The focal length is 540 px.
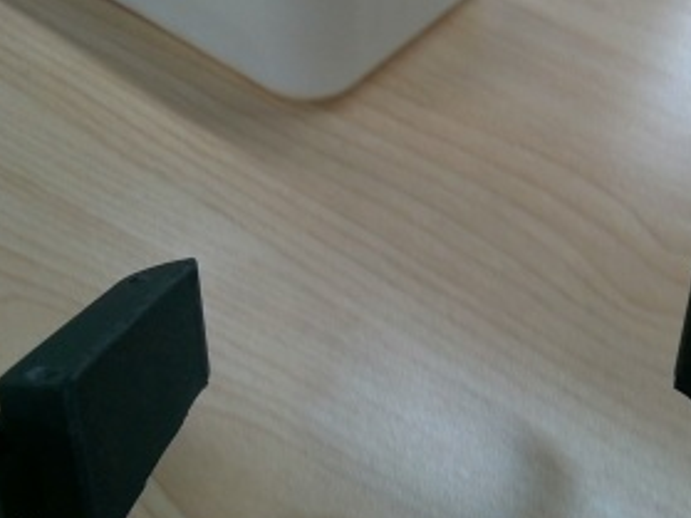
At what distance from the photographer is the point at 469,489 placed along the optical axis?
0.391 feet

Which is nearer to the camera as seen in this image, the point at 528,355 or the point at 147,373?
the point at 147,373

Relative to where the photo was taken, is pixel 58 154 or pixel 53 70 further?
pixel 53 70

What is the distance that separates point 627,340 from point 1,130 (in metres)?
0.200

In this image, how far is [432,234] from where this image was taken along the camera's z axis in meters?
0.157

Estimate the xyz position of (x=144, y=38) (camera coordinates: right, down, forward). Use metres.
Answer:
(-0.075, -0.083, 0.208)

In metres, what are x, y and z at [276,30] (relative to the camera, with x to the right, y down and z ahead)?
(-0.019, -0.064, 0.153)

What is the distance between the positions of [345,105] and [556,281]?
93mm

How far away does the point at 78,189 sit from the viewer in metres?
0.167

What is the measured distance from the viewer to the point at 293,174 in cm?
17.0

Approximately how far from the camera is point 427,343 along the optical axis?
0.138 m

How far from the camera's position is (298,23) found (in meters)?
0.149

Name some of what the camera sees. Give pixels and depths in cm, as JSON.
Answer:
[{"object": "tray", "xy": [291, 18], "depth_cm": 14.7}]

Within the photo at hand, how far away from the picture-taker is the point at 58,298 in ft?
0.482

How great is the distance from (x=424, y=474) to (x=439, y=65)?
0.146m

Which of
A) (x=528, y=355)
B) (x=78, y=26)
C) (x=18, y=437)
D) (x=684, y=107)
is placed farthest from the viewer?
(x=78, y=26)

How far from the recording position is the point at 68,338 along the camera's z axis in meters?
0.070

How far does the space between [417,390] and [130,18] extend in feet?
0.594
